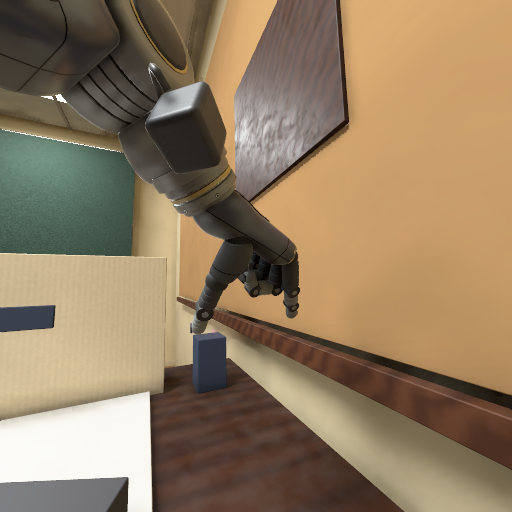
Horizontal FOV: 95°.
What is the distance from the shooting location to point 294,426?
16.01 inches

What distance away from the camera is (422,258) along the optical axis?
0.264 meters

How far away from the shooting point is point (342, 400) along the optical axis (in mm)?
402

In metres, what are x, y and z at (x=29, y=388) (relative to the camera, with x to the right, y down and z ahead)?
(-0.437, 0.256, 0.448)

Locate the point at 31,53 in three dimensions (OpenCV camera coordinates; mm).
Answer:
(-92, -83, 95)

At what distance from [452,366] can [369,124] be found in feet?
1.045

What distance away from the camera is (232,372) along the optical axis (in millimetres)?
662

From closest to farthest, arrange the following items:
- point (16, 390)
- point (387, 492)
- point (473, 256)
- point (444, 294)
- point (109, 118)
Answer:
1. point (109, 118)
2. point (473, 256)
3. point (444, 294)
4. point (387, 492)
5. point (16, 390)

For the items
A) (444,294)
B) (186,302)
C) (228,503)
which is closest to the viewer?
(444,294)

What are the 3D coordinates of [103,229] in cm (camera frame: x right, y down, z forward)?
(-157.8, -27.4, 240.4)

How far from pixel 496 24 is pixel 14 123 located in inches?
141.05

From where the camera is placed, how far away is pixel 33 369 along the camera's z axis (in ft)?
1.489

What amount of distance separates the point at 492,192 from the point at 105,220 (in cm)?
285.6

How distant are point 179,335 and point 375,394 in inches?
93.26

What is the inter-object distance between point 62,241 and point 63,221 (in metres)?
0.198

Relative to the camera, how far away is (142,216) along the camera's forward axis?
8.990 feet

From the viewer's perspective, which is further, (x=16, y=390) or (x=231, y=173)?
(x=16, y=390)

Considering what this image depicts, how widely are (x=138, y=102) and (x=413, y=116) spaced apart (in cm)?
30.2

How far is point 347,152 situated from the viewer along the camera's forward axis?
370 millimetres

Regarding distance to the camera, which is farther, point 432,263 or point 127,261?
point 127,261

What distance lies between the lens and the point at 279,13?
1.859ft

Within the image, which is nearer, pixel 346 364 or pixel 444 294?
pixel 444 294

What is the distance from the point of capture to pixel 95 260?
20.37 inches
